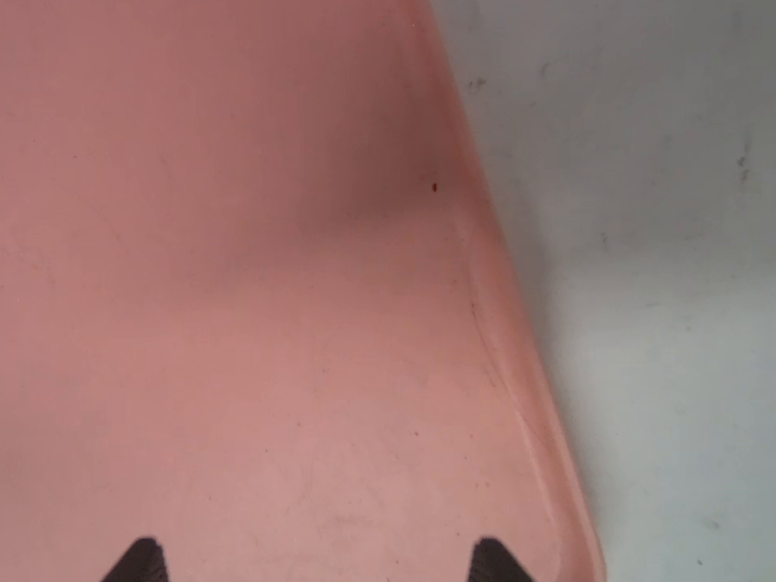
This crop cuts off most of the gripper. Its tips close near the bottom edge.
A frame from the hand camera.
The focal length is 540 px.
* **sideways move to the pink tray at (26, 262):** 9.8 cm left
